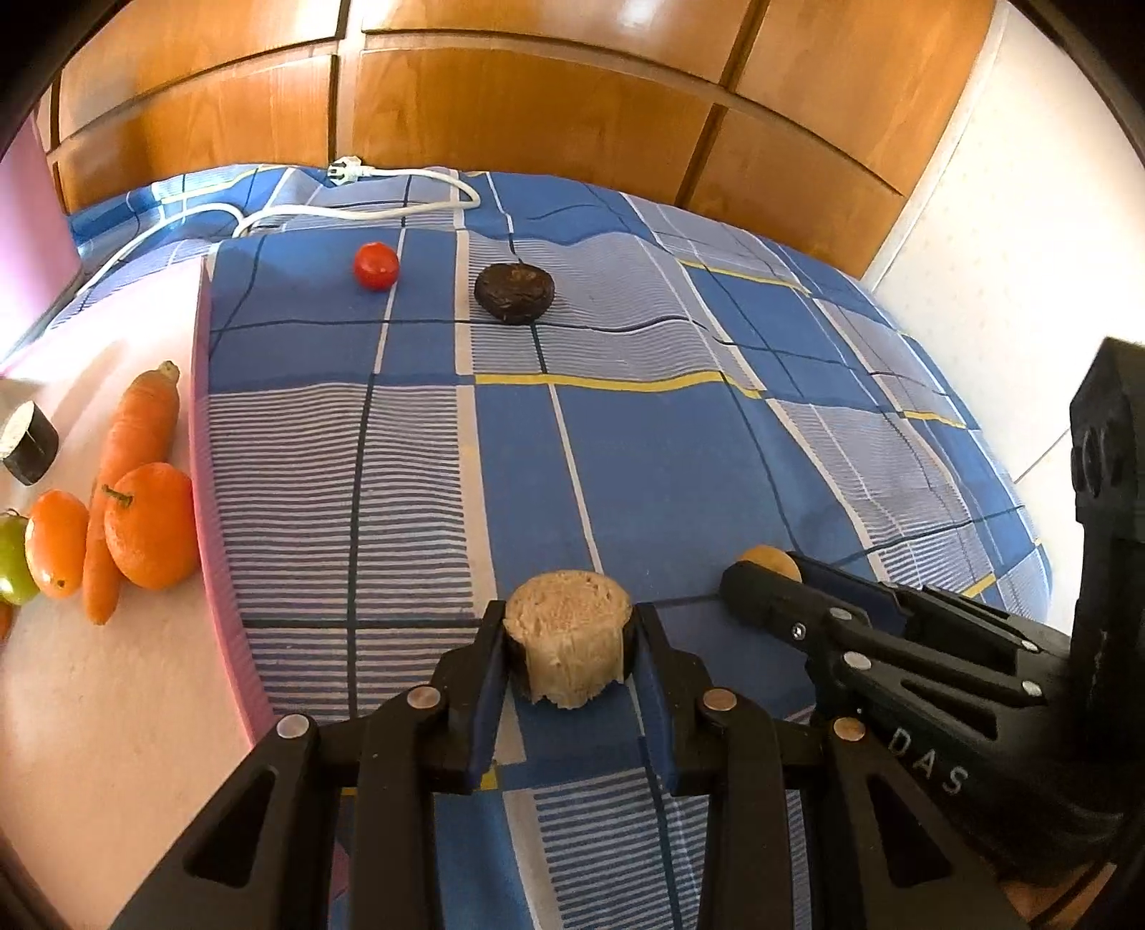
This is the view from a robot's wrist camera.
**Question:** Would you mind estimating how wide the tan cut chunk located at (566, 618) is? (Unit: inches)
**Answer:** Roughly 1.1 inches.

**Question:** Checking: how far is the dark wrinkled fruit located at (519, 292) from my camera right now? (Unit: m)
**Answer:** The depth is 0.202 metres.

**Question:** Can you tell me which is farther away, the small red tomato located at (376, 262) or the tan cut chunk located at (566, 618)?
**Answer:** It would be the small red tomato.

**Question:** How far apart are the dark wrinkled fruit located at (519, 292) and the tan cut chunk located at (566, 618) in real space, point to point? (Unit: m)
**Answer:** 0.168 metres or so.

